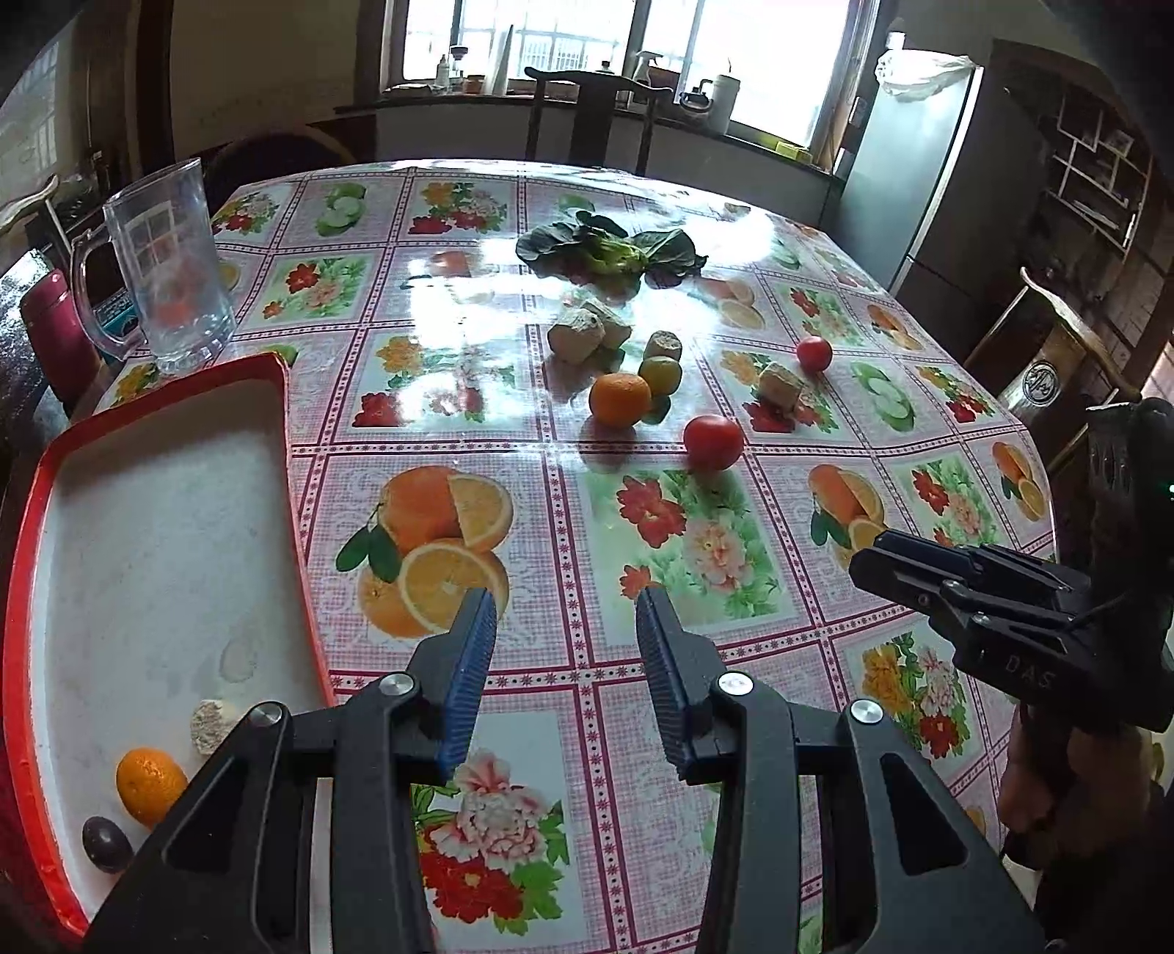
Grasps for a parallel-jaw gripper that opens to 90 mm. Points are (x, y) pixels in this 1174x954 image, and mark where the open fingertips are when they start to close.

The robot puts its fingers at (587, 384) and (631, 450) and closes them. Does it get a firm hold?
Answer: Yes

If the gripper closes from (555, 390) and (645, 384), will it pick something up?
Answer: No

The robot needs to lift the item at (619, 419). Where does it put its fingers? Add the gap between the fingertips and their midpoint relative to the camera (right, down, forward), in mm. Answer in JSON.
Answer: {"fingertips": [[563, 429], [661, 400]], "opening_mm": 70, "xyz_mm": [29, -39, 257]}

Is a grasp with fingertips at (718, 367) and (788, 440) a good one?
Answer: No

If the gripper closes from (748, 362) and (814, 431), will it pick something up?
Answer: Yes

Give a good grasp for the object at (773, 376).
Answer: [[746, 386], [801, 409]]

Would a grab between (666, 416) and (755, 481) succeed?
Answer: Yes

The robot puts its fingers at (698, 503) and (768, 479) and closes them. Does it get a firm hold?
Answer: No

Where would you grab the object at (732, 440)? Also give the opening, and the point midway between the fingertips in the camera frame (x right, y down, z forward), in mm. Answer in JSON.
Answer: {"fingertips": [[674, 407], [738, 504]], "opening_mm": 76, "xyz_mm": [80, -17, 249]}

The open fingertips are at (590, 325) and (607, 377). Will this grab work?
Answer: No

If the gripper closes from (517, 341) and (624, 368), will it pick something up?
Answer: Yes

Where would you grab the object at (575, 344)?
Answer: [[525, 329], [625, 368]]

